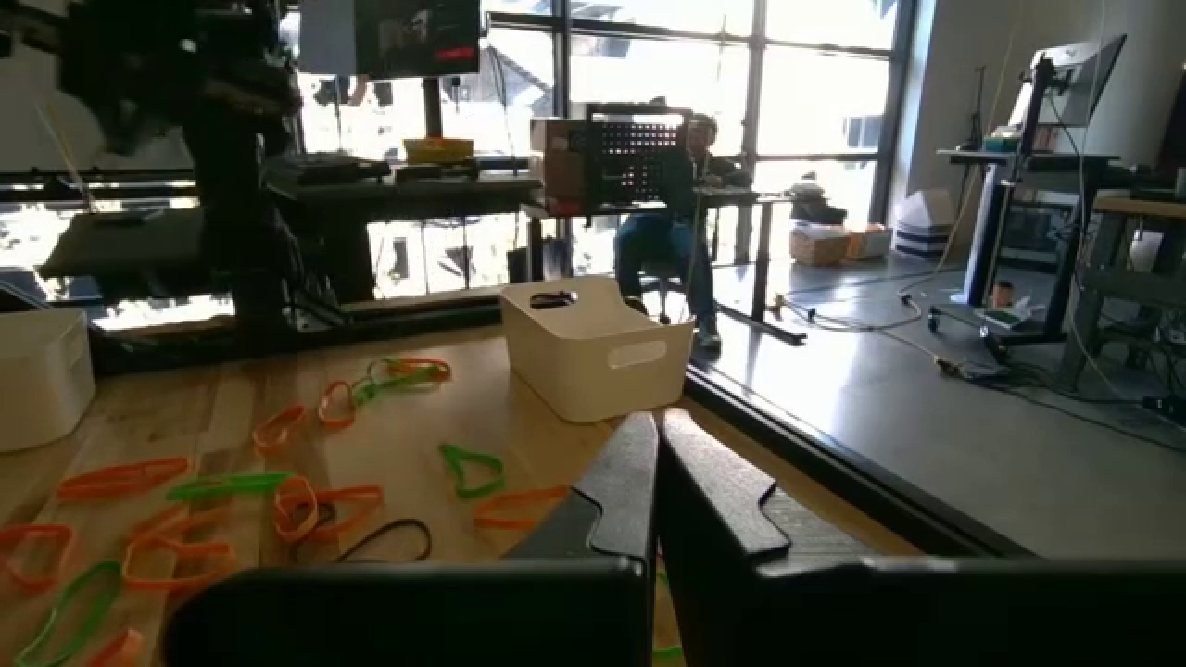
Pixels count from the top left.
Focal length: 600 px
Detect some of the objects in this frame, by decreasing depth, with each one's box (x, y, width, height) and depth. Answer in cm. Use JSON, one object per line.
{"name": "black monitor", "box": [1010, 35, 117, 93], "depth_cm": 266.6}
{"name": "cardboard box", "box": [530, 119, 56, 83], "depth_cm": 239.7}
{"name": "wooden workbench", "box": [0, 328, 915, 337], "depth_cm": 52.7}
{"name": "white plastic bin", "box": [500, 278, 193, 144], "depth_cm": 50.0}
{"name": "orange rubber band", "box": [252, 404, 54, 52], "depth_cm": 49.3}
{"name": "white plastic bin", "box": [0, 309, 95, 143], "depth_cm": 46.7}
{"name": "orange rubber band", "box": [57, 458, 132, 44], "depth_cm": 42.7}
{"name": "green rubber band", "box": [167, 472, 124, 28], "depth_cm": 42.2}
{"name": "orange rubber band", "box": [276, 485, 108, 58], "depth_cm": 41.1}
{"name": "orange rubber band", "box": [474, 485, 95, 45], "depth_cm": 40.1}
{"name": "orange rubber band", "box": [0, 524, 74, 69], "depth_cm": 37.1}
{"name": "orange rubber band", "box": [122, 508, 115, 83], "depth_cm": 37.0}

